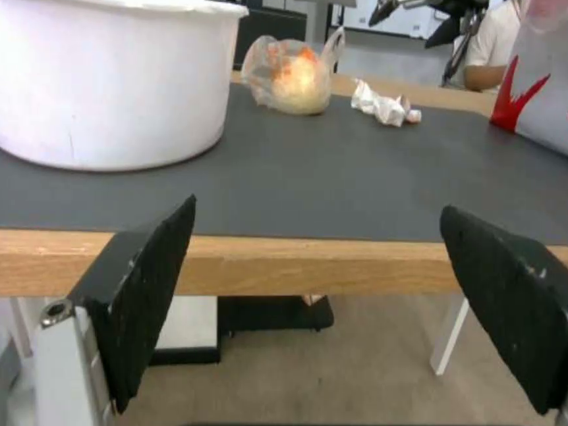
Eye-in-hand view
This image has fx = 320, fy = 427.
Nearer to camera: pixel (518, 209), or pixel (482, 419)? Pixel (518, 209) is closer.
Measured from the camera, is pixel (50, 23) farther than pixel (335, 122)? No.
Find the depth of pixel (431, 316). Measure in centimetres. It's 142.0 cm away.
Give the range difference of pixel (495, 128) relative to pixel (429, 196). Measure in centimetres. Pixel (495, 128) is 25.4 cm farther back.
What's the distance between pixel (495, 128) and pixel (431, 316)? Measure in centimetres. That's roughly 104.8 cm.
